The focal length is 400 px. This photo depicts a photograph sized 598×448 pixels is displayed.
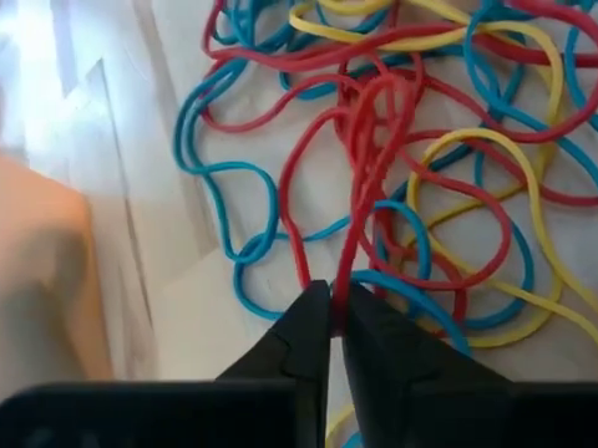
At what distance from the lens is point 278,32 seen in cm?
14.8

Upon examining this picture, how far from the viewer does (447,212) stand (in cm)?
10.4

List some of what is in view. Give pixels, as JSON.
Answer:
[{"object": "red band", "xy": [364, 162]}]

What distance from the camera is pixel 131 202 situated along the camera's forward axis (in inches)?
7.35

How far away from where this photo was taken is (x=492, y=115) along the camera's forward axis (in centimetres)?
10.3

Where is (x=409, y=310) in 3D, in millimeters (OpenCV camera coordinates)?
(29, 22, 104)

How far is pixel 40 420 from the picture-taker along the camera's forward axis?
35 mm

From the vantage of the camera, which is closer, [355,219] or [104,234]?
[355,219]

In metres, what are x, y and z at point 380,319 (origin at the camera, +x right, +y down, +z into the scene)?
(0.016, 0.019, 0.080)

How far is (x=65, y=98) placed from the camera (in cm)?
24.9

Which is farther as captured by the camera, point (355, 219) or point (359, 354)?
point (355, 219)

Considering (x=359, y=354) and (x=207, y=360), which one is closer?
(x=359, y=354)

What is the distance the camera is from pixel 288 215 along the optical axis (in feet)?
0.44

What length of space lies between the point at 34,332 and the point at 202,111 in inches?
4.30

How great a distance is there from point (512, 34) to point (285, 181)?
7.6 cm

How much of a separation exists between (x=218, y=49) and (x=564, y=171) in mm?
142

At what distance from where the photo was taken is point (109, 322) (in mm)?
177
